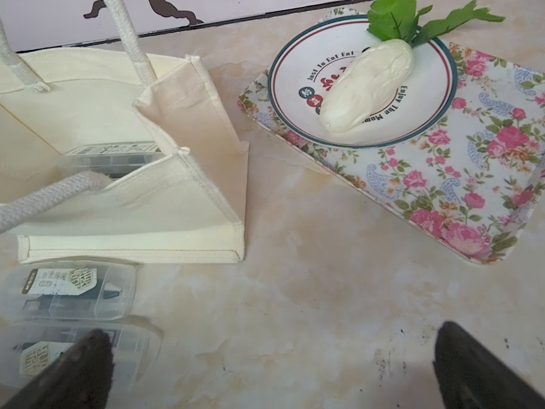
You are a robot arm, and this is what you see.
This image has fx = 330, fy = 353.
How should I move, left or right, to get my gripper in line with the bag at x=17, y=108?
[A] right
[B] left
B
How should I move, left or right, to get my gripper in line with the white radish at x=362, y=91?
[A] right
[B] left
A
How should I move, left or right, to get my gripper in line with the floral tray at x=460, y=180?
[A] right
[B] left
A
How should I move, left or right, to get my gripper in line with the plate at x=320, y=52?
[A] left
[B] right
B
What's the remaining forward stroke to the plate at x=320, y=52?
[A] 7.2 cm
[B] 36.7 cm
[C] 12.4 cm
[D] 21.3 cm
B
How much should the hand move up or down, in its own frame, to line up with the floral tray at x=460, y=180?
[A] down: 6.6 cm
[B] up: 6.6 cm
A
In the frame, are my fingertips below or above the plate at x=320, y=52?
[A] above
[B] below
B
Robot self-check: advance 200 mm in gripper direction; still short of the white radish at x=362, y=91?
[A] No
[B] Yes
B
